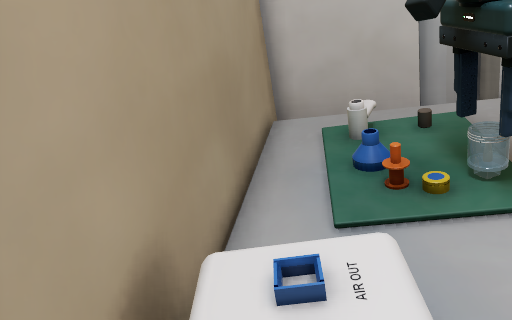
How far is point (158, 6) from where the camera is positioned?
14.50 inches

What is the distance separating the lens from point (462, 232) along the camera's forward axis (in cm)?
43.5

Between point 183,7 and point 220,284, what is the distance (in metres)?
0.272

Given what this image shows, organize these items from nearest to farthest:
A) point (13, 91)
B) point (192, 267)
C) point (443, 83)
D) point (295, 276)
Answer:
point (13, 91)
point (295, 276)
point (192, 267)
point (443, 83)

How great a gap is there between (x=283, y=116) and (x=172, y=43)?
0.534 m

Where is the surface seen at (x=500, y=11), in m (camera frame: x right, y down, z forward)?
(0.217, -0.132, 0.394)

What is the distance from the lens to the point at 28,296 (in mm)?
200

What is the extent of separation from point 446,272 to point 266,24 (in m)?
0.592

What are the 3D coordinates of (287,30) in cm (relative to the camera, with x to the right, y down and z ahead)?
(5.9, -24.4, 83.6)

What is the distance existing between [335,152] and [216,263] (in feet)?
1.229

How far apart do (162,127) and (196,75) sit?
109 millimetres

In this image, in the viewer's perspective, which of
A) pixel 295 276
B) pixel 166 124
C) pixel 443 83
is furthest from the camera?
pixel 443 83

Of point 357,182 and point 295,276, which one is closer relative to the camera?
point 295,276

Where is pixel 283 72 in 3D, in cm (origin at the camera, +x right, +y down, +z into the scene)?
(5.4, -17.2, 87.1)

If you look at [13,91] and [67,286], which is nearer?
[13,91]

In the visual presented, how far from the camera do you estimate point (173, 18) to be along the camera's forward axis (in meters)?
0.399

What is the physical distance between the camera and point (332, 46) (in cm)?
83.5

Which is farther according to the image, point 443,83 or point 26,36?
point 443,83

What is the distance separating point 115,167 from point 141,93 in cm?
6.9

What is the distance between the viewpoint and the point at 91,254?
249 mm

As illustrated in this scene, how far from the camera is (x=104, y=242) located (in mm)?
263

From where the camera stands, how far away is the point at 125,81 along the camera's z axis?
11.94 inches

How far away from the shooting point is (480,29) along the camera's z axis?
1.400ft
